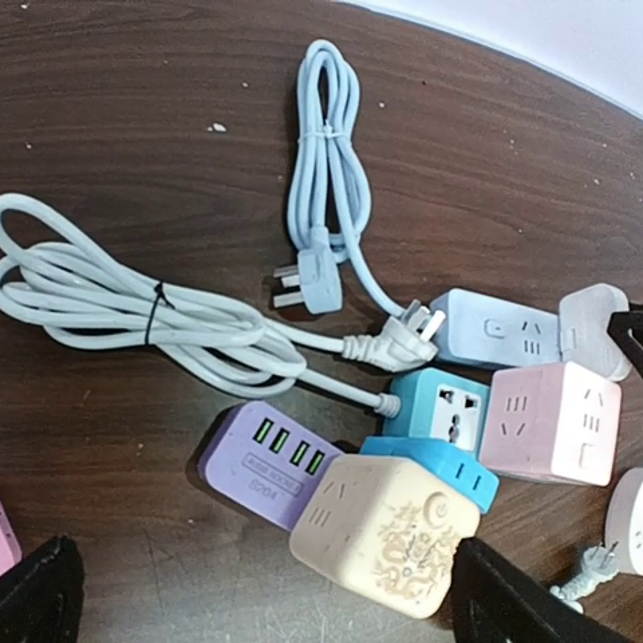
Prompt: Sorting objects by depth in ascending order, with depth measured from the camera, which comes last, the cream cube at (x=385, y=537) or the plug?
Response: The plug

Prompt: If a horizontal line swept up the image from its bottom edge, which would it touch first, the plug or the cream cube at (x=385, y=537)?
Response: The cream cube

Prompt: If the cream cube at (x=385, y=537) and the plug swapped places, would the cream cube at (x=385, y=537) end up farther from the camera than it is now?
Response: Yes

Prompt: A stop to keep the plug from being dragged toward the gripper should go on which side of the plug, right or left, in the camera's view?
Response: Left

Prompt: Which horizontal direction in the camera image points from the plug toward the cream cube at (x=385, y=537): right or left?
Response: Left

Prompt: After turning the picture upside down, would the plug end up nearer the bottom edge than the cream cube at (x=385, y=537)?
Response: Yes

